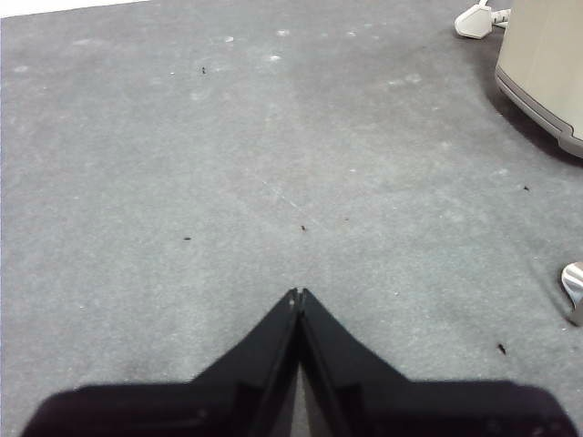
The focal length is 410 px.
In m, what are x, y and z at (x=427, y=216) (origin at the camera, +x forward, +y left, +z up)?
(0.260, -0.081, 0.002)

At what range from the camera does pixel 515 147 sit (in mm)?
305

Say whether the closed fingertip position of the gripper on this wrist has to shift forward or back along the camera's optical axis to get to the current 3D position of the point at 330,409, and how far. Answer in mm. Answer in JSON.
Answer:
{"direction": "back", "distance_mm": 46}

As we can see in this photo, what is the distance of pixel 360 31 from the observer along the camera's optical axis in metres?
0.488

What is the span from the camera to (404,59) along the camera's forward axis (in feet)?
1.399

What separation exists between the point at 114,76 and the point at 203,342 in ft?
1.141

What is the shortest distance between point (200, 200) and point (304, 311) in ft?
0.623

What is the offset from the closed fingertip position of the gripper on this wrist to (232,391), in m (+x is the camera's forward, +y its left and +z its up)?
(-0.067, 0.010, 0.006)

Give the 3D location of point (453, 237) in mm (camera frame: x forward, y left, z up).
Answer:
(247, -92, -11)

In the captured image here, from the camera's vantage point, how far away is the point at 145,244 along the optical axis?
0.843 feet

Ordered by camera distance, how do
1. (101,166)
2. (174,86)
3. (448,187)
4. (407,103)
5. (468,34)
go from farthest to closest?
(468,34) → (174,86) → (407,103) → (101,166) → (448,187)

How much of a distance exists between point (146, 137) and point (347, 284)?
0.221 metres

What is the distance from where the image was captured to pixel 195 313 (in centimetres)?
21.8

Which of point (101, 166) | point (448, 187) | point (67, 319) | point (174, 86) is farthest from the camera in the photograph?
point (174, 86)

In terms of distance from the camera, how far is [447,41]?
0.450 metres

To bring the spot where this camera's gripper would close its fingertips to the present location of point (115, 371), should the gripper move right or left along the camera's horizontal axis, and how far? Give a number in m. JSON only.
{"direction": "left", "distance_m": 0.088}

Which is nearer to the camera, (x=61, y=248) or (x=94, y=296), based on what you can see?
(x=94, y=296)

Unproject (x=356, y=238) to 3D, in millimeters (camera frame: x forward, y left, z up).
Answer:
(250, -35, -12)

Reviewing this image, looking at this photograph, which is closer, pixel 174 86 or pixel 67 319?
pixel 67 319

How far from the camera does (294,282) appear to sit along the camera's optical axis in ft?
0.750

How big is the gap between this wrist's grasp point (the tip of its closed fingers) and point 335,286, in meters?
0.104

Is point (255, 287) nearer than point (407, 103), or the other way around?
point (255, 287)

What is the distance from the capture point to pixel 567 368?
0.608 ft

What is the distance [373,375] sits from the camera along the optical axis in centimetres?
7.9

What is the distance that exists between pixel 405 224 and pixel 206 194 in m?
0.136

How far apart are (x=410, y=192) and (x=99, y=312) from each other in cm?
20.1

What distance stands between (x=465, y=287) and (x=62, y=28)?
60.4cm
